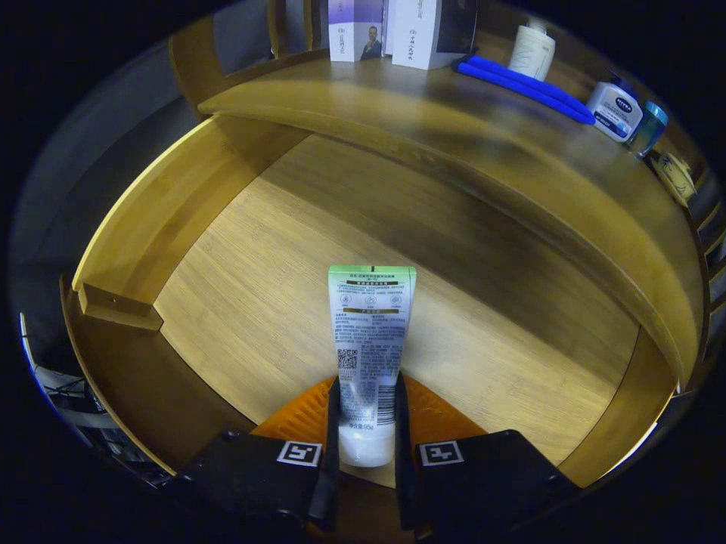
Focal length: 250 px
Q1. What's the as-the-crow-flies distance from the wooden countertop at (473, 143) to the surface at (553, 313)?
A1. Roughly 185 millimeters.

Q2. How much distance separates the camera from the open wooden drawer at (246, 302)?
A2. Roughly 180 millimeters.

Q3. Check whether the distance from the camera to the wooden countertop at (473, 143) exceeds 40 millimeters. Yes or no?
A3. Yes.

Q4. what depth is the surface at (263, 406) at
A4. Roughly 149 millimeters.

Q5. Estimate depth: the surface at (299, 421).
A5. Roughly 84 millimeters.

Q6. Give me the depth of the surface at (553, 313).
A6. Roughly 172 millimeters.

